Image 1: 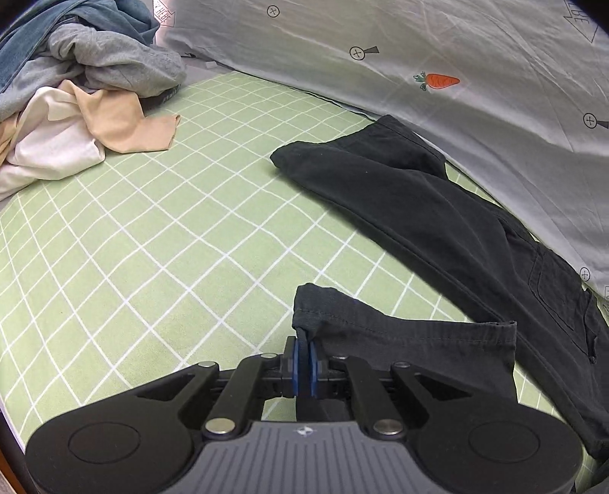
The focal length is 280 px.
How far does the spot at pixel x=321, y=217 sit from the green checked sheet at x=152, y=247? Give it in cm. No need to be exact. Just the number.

18

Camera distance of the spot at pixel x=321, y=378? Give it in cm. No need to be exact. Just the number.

10

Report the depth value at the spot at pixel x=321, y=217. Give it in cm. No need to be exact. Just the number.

30

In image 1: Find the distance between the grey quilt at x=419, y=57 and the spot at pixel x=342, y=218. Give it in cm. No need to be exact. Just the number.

32

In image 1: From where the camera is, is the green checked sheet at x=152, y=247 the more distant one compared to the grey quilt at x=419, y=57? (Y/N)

N

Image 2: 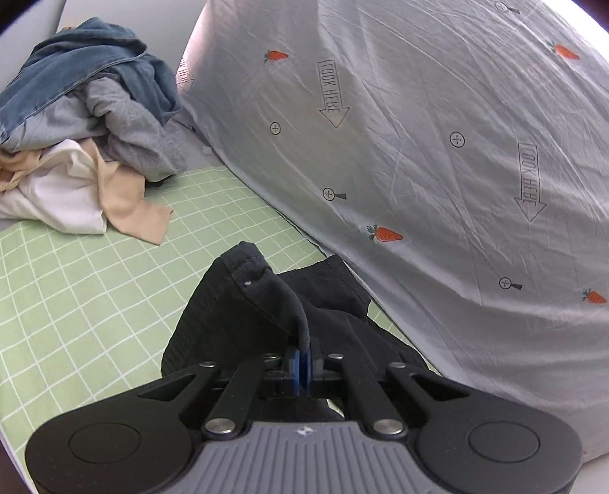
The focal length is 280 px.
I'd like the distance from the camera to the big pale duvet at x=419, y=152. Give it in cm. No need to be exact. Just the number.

45

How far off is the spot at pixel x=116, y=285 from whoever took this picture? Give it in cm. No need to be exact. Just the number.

34

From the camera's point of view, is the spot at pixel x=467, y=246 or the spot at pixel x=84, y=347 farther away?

spot at pixel x=467, y=246

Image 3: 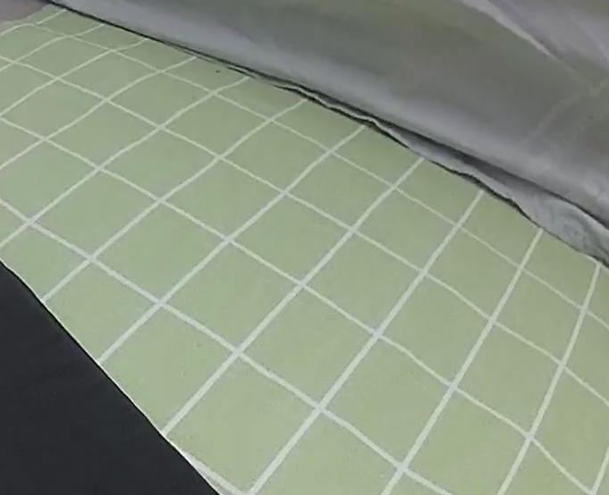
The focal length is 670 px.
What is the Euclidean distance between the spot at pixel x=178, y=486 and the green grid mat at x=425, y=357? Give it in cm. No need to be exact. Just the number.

12

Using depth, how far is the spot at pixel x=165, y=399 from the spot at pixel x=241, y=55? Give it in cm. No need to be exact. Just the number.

24

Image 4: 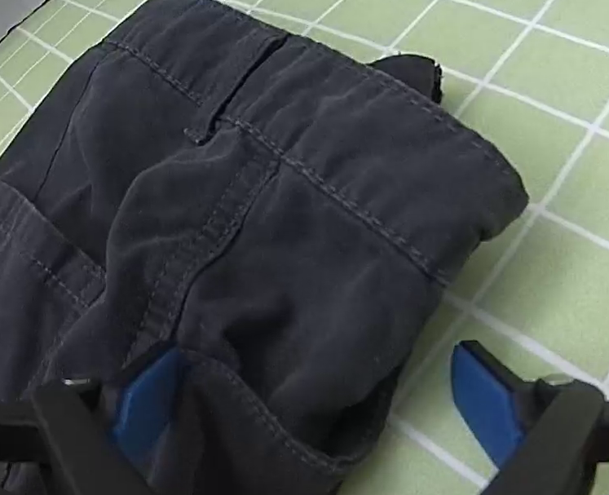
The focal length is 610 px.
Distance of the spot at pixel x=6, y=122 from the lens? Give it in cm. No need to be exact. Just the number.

35

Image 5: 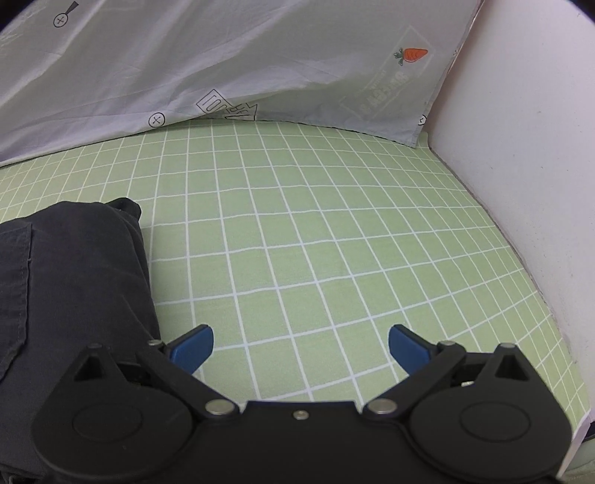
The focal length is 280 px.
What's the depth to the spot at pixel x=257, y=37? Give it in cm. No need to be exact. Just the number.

31

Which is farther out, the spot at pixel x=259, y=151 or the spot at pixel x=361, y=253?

spot at pixel x=259, y=151

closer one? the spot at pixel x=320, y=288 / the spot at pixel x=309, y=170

spot at pixel x=320, y=288

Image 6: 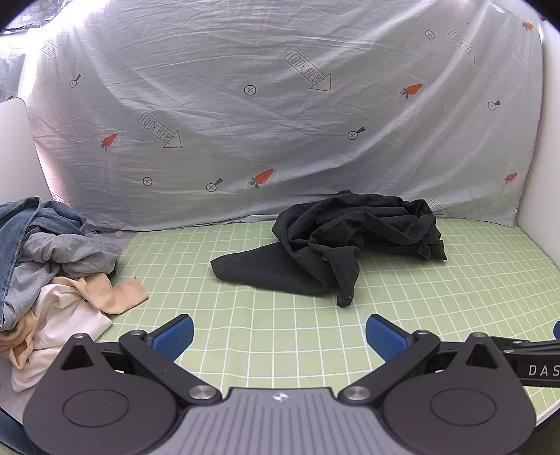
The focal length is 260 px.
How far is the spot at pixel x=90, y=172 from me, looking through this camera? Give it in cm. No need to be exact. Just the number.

64

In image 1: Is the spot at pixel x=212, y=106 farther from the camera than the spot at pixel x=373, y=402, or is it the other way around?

spot at pixel x=212, y=106

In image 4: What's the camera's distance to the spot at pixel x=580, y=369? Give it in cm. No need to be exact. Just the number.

16

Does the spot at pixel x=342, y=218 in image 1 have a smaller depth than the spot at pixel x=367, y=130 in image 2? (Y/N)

Y

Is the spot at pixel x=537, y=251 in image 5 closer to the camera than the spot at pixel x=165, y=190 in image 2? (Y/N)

Y

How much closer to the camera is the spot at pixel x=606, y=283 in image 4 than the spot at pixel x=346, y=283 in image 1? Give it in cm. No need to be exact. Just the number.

10

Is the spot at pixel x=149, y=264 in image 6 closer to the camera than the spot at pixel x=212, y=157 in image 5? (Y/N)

N

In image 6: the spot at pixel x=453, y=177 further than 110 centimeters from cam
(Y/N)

N

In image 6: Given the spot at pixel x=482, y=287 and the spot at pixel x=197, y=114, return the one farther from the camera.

spot at pixel x=197, y=114

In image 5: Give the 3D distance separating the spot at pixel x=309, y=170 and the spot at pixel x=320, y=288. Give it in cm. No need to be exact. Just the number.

19

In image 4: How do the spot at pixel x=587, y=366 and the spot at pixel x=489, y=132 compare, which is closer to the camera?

spot at pixel x=587, y=366

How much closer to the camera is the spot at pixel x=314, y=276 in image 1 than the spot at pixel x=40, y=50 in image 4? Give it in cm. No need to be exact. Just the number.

12

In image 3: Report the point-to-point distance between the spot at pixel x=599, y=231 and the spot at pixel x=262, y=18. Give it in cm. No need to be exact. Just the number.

22

